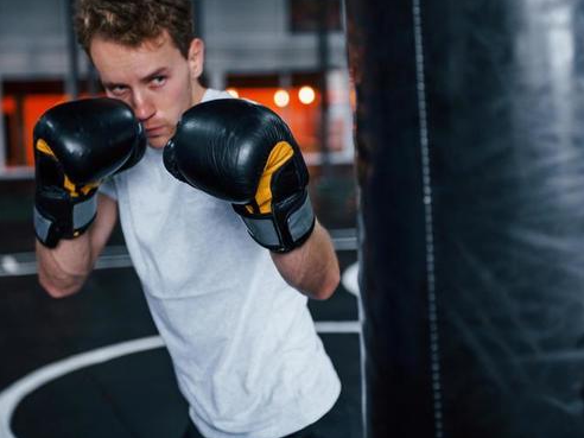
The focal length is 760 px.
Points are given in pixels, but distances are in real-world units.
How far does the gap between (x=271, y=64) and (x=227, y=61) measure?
100 cm

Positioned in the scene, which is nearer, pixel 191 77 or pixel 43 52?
pixel 191 77

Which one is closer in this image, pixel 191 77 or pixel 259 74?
pixel 191 77

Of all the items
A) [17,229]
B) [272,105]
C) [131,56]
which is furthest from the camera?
[272,105]

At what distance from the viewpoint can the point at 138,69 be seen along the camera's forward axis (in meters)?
1.55

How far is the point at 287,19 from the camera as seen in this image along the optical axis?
15.5 metres

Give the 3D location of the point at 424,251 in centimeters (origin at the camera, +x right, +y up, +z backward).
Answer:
(16, -4, -92)

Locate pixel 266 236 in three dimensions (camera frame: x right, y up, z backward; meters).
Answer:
(-0.05, -0.03, -1.39)

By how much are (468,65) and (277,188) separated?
0.57 metres

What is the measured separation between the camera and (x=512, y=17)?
85 centimetres

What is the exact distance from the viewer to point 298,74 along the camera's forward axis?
1691 centimetres

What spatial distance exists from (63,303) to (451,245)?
492 cm

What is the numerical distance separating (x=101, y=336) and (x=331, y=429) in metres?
3.12

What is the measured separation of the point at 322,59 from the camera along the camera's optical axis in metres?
12.6

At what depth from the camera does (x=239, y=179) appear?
1.30 m

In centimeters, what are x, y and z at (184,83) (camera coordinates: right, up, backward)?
(-23, 29, -162)

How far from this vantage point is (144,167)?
5.67 ft

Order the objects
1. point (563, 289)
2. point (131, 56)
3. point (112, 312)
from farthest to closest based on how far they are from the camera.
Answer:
point (112, 312)
point (131, 56)
point (563, 289)

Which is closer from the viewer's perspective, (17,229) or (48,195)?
(48,195)

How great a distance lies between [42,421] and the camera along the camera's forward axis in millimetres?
3261

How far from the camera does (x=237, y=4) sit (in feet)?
49.5

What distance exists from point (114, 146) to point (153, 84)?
162 millimetres

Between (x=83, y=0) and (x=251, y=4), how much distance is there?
1402 centimetres
